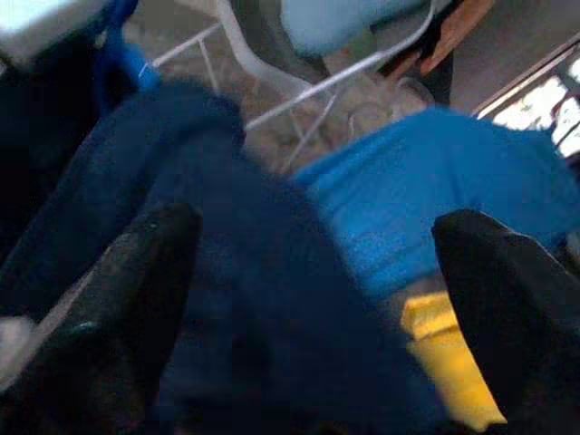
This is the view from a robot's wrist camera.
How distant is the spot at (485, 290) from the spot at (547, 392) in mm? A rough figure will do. 22 millimeters
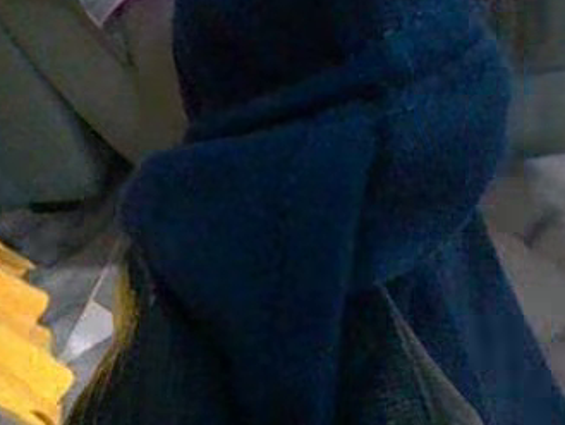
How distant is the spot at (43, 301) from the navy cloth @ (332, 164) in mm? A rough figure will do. 963 millimeters
